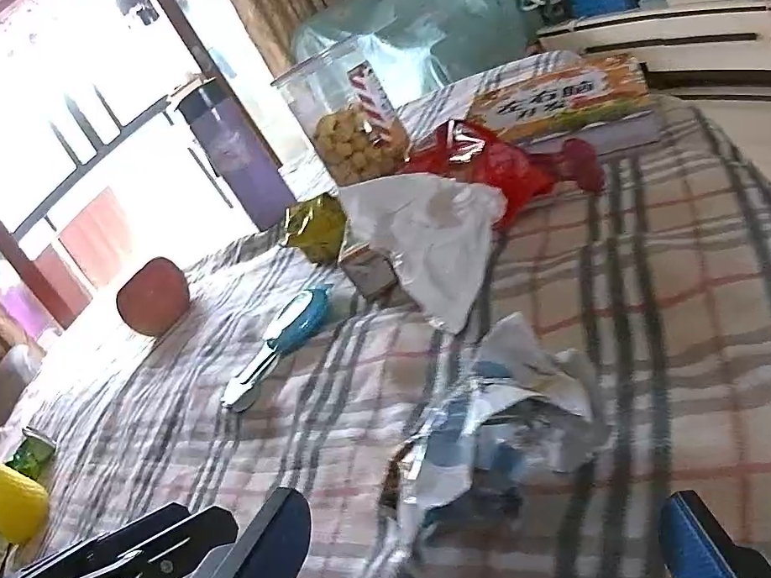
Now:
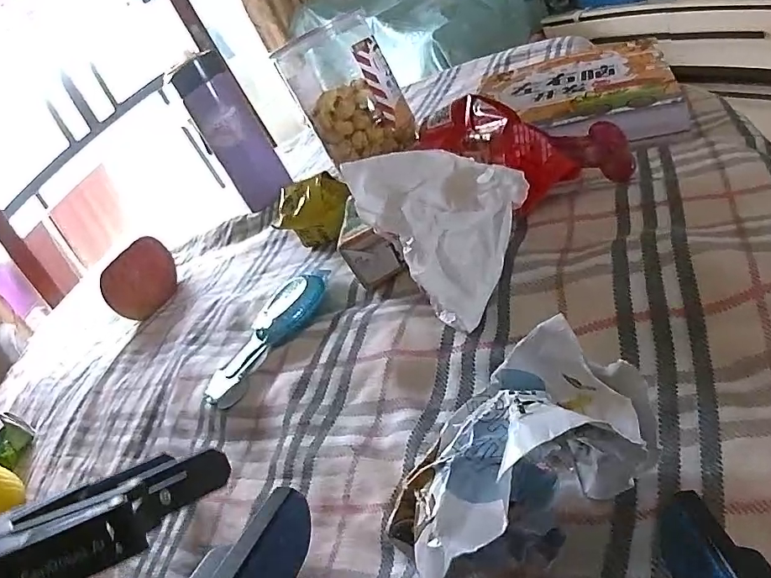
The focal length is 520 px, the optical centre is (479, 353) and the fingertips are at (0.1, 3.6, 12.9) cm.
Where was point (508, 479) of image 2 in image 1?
[470, 445]
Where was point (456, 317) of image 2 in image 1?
[443, 321]
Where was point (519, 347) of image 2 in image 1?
[487, 341]
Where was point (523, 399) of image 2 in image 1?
[486, 382]
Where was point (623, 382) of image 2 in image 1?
[575, 367]
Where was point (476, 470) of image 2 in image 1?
[447, 442]
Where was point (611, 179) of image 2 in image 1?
[584, 190]
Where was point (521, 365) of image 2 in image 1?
[491, 357]
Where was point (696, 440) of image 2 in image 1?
[649, 419]
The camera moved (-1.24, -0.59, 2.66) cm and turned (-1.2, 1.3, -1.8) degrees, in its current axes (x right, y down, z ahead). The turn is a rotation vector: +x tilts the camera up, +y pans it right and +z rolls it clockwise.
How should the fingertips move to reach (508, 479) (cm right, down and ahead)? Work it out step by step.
Same point in image 1: (470, 445)
Lens distortion: small
Corrected for the turn = (470, 445) rotated by (1.2, -1.3, 1.8) degrees = (456, 433)
Shift in x = 456 − 508 = -52 px
Pixels from centre = 456 − 479 = -23 px
Depth = (focal length × move right − pixels from centre × move ahead) / shift = (520 × (-1.24) − (-23) × 2.66) / (-52) = (-644.8 − (-61.18)) / (-52) = -583.62 / (-52) = 11.2 cm
Right of the camera = (x − centre x) × depth / focal length = (508 − 479) × 11.2 / 520 = 0.6 cm
Down from the camera = (y − centre y) × depth / focal length = (479 − 353) × 11.2 / 520 = 2.7 cm
Offset = (right, down, depth) − fingertips = (0.6, 2.7, 11.2) − (0.1, 3.6, 12.9) = (0.5, -0.9, -1.7) cm
Is that point where the fingertips would close? maybe
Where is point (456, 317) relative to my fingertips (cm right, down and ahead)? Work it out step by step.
Same point in image 1: (443, 321)
Lens distortion: small
Corrected for the turn = (443, 321) rotated by (1.2, -1.3, 1.8) degrees = (432, 309)
Shift in x = 432 − 456 = -24 px
Pixels from centre = 432 − 479 = -47 px
Depth = (focal length × move right − pixels from centre × move ahead) / shift = (520 × (-1.24) − (-47) × 2.66) / (-24) = (-644.8 − (-125.02)) / (-24) = -519.78 / (-24) = 21.7 cm
Right of the camera = (x − centre x) × depth / focal length = (456 − 479) × 21.7 / 520 = -1.0 cm
Down from the camera = (y − centre y) × depth / focal length = (317 − 353) × 21.7 / 520 = -1.5 cm
Offset = (right, down, depth) − fingertips = (-1.0, -1.5, 21.7) − (0.1, 3.6, 12.9) = (-1.1, -5.1, 8.8) cm
Is that point where the fingertips would close? no
